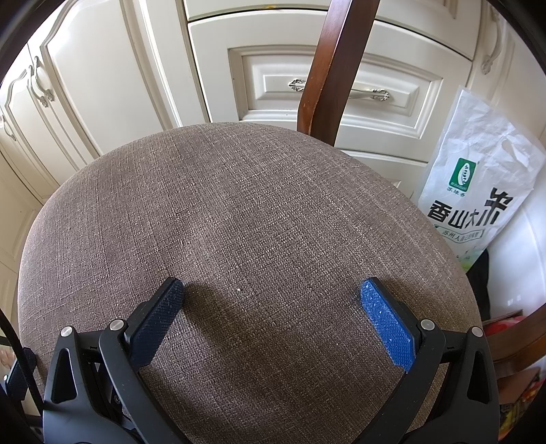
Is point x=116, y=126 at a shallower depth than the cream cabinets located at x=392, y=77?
No
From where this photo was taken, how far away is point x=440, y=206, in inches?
11.4 inches
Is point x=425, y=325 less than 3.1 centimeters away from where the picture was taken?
No
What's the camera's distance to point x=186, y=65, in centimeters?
23.2 centimeters
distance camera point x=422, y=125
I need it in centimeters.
28.1 centimeters
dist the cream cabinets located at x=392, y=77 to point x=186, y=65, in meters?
0.313 meters
